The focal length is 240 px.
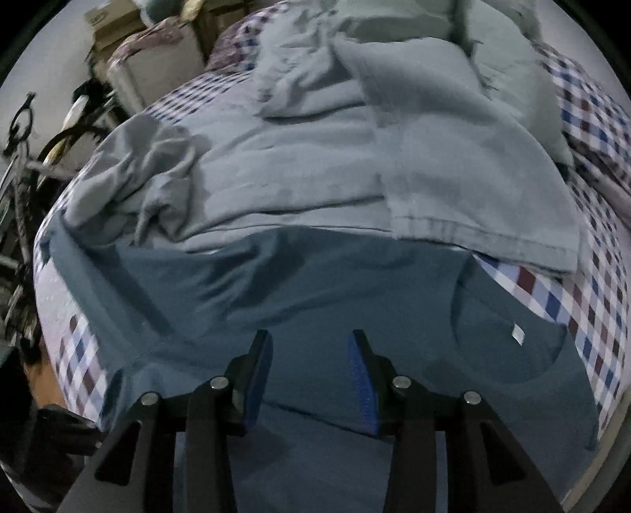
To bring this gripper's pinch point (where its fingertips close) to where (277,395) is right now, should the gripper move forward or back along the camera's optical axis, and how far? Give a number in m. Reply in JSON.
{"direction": "forward", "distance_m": 0.027}

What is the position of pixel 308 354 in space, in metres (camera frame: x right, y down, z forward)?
(-0.002, 0.060, 0.172)

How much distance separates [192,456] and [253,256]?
0.18 metres

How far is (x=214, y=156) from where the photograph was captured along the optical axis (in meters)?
0.29

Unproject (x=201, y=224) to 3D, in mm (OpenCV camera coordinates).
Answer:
(-115, -51, 233)

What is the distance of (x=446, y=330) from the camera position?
0.17m

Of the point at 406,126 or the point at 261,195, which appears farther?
the point at 261,195

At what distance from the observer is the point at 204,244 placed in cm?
23.1

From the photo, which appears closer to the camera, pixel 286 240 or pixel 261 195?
pixel 286 240

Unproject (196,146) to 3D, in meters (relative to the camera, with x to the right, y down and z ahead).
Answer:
(-0.178, -0.197, 0.309)

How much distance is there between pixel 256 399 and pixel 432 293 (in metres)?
0.16

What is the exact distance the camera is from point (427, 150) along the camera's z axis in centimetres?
18.2

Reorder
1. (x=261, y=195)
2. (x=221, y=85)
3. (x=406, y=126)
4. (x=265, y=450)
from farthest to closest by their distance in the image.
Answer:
(x=221, y=85)
(x=261, y=195)
(x=406, y=126)
(x=265, y=450)

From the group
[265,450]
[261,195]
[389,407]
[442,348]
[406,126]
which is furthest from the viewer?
[261,195]

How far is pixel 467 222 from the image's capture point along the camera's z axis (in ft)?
0.60

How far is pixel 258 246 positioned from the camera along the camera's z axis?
21.1 centimetres

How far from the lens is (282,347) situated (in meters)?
0.18

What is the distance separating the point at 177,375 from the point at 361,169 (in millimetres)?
246

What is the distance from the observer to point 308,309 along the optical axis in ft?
0.63

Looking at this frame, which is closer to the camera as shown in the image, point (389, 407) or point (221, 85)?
point (389, 407)

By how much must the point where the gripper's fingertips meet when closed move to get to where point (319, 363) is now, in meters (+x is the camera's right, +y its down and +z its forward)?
(0.005, 0.028, 0.038)

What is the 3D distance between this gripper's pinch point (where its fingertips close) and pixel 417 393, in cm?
7.0

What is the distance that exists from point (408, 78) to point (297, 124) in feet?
0.51

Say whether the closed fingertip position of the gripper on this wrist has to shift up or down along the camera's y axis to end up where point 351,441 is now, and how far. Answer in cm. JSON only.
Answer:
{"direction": "down", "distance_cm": 7.7}

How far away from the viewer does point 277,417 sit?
0.14 meters

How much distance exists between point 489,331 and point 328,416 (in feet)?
0.47

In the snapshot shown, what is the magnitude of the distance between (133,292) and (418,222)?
0.952ft
